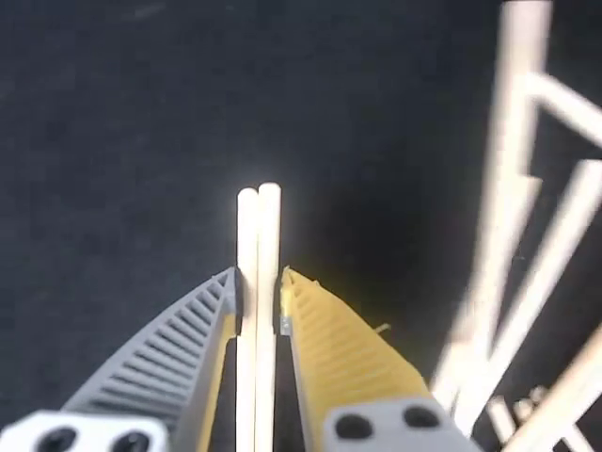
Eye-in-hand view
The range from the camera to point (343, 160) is 0.110m.
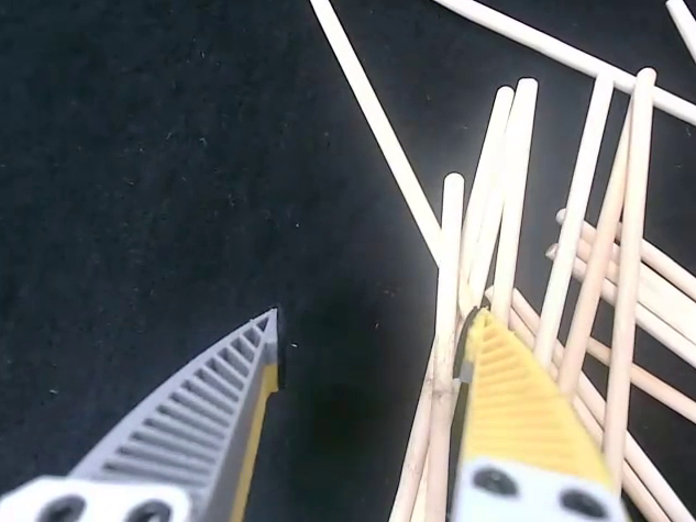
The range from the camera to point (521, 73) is 0.175m.
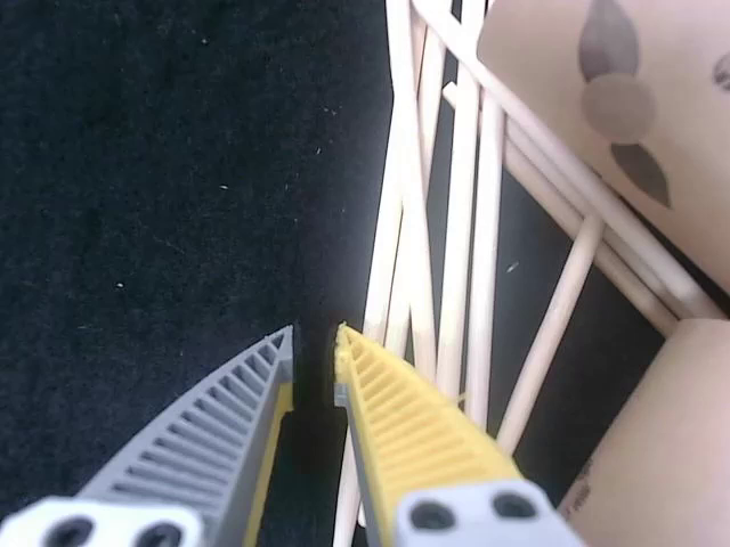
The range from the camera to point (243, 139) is 0.134m.
